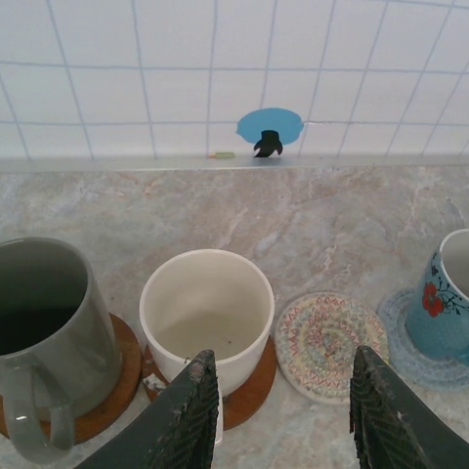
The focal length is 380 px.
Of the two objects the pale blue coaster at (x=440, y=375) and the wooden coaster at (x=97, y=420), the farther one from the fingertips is the pale blue coaster.
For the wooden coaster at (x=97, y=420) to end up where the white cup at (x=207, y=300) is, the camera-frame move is 3.1in to the right, 3.4in up and 0.5in forward.
